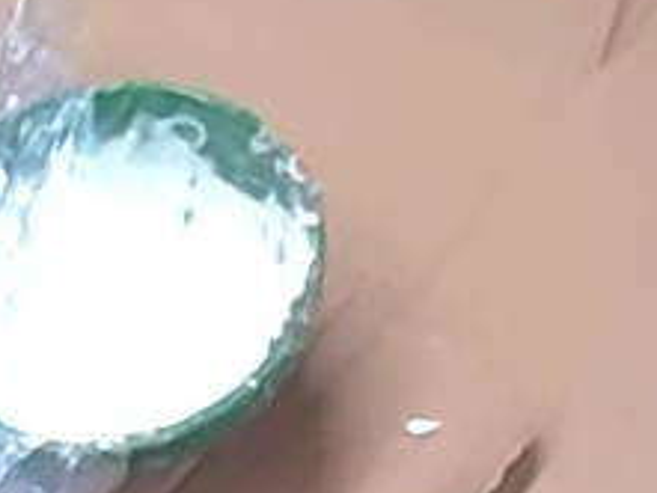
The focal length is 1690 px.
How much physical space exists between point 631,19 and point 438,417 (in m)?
0.193

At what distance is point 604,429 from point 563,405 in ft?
0.049

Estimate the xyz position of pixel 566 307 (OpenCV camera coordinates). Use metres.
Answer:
(0.080, 0.021, 0.591)

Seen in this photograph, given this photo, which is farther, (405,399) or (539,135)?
(539,135)

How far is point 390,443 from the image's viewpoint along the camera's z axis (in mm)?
557

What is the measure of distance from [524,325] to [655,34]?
144 millimetres

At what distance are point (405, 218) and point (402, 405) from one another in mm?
78

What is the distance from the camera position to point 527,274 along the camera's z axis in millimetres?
598

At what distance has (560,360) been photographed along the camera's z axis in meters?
0.579

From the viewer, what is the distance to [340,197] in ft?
2.019

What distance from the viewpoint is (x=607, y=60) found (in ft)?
2.139

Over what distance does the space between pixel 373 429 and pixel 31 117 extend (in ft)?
0.498

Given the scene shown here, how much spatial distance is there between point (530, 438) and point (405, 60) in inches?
6.48

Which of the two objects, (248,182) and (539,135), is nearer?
(248,182)

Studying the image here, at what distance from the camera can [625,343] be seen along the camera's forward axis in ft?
1.916

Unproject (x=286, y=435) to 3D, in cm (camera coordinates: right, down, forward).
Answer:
(-1.4, 6.2, 55.9)

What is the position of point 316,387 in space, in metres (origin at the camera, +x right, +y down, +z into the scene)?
(-0.004, 0.047, 0.569)

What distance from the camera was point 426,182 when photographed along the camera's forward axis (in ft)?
2.042

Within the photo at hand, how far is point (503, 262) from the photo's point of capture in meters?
0.602

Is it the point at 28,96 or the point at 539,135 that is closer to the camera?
the point at 28,96

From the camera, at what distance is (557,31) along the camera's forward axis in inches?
26.02
